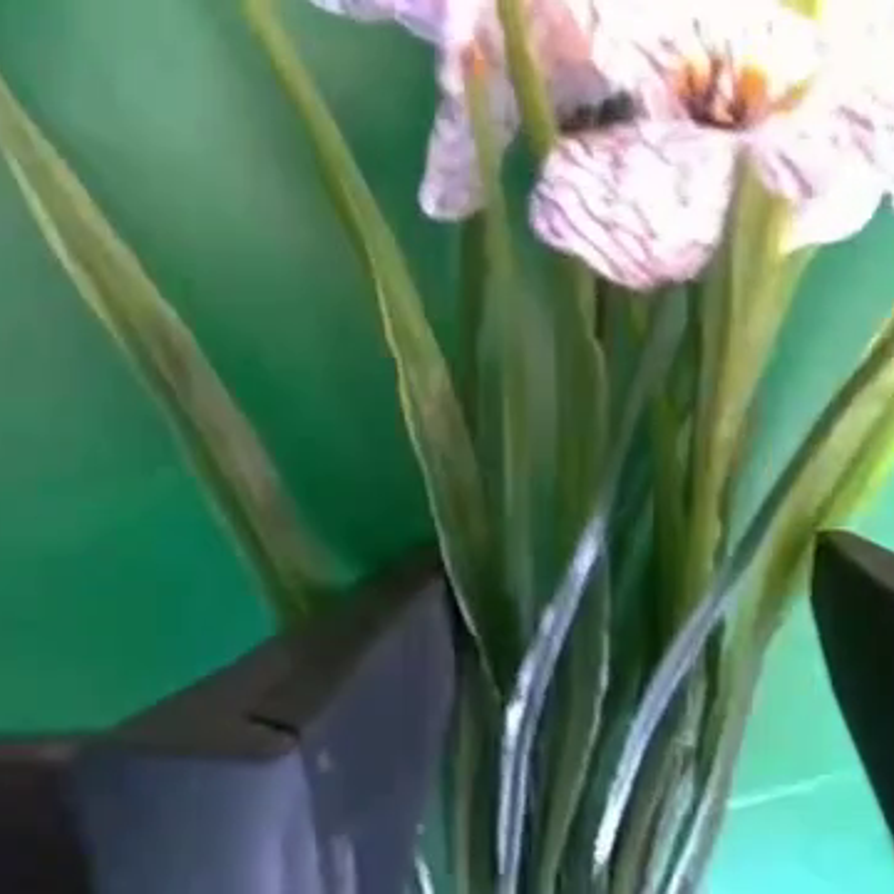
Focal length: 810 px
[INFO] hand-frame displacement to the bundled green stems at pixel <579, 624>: Left: 0.007 meters, down: 0.001 meters, back: 0.010 meters
